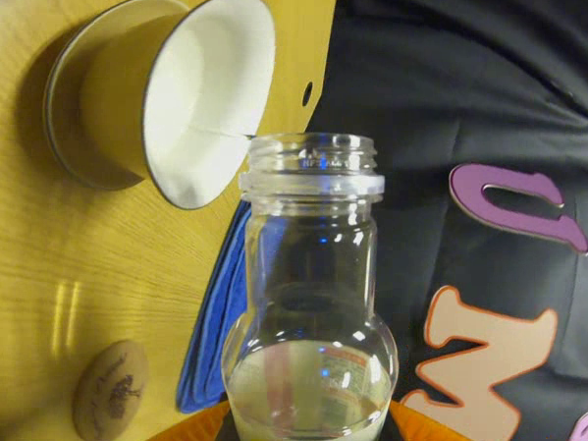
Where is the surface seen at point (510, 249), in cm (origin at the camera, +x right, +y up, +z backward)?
(42.8, -5.0, -50.8)

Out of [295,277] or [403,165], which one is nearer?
[295,277]

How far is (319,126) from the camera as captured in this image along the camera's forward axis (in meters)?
0.647

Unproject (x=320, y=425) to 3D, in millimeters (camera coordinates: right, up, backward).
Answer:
(6, -63, -68)

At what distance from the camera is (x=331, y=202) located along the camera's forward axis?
7.5 centimetres

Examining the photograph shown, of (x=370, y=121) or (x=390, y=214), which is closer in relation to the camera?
(x=390, y=214)

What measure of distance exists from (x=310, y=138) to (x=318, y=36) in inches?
23.28

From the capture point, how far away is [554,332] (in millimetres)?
430

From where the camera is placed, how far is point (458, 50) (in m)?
0.647

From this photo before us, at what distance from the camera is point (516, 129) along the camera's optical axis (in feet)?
2.095

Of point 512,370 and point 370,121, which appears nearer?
point 512,370

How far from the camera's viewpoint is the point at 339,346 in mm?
76

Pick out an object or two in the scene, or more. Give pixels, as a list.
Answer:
- water bottle (312, 336)
- teacup (177, 96)
- coaster (110, 392)

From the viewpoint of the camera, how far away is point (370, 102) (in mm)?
666

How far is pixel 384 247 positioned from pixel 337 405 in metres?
0.478

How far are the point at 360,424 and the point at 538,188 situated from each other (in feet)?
2.453

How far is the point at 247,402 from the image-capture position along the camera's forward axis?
7.5 cm

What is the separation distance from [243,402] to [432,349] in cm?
47.5
